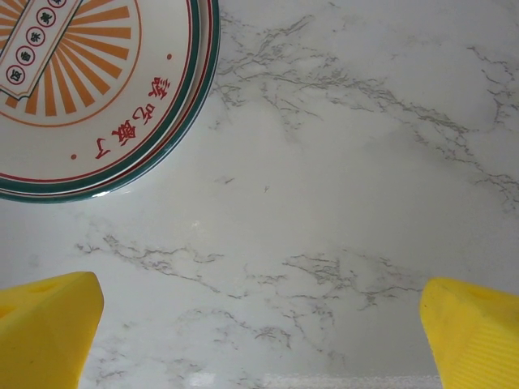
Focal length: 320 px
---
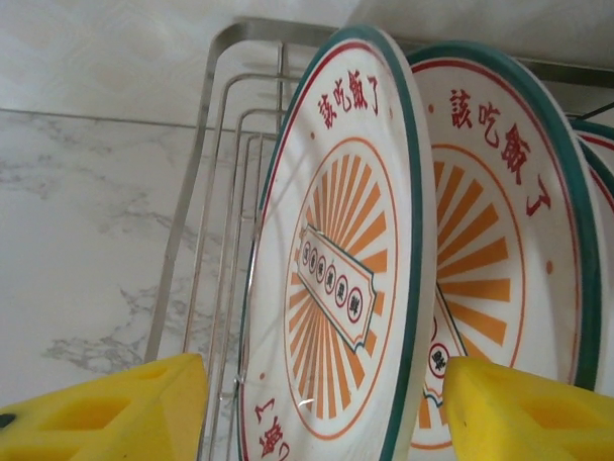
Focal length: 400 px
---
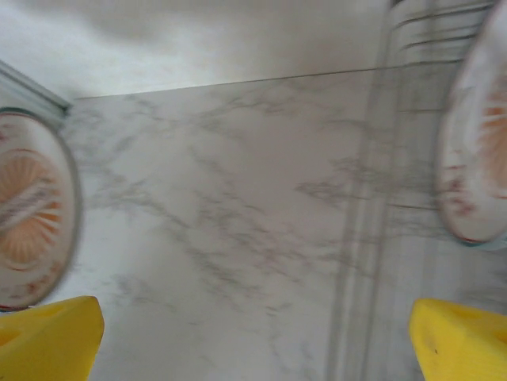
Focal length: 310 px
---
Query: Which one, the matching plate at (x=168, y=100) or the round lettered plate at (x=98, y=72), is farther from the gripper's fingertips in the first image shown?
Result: the round lettered plate
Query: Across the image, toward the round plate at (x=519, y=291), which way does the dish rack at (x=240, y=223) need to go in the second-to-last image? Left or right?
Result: right
